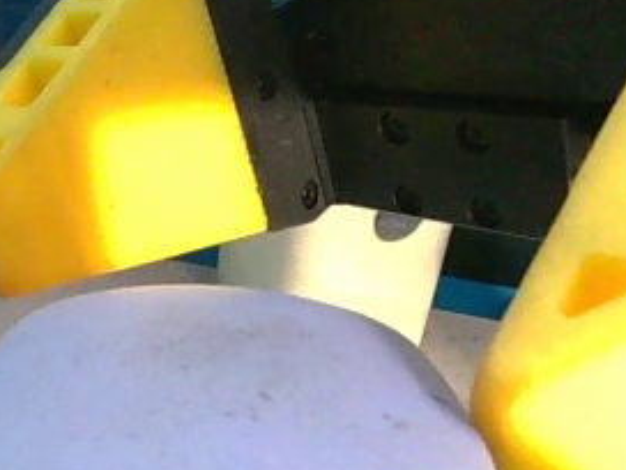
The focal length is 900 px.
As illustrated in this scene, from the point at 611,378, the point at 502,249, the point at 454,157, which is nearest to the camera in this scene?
the point at 611,378

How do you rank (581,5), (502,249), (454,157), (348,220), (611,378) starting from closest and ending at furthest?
1. (611,378)
2. (581,5)
3. (454,157)
4. (348,220)
5. (502,249)

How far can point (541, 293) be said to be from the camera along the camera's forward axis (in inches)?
2.84

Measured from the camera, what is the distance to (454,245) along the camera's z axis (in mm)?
752

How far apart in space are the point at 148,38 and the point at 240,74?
2.3cm

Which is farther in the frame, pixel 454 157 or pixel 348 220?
pixel 348 220

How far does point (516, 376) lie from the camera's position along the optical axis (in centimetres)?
6.8

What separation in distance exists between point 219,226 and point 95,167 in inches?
1.21

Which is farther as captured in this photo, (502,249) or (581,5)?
(502,249)

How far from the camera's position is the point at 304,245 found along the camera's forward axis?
1.791 ft

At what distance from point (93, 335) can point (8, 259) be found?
0.06 meters

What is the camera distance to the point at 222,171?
158 millimetres

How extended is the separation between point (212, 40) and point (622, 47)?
6.4 cm

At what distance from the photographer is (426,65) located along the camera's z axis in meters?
0.16

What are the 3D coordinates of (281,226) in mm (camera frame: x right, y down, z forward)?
(-6, -2, 173)

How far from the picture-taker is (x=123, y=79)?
137 mm

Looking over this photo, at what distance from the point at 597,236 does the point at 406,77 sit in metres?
0.09

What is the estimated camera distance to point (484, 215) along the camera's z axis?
0.16m

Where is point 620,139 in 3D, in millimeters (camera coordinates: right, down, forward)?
(25, -8, 78)

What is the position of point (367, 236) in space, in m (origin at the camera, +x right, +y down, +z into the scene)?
(0.031, 0.001, 0.549)

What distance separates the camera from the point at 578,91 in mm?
142

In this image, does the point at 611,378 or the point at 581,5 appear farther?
the point at 581,5
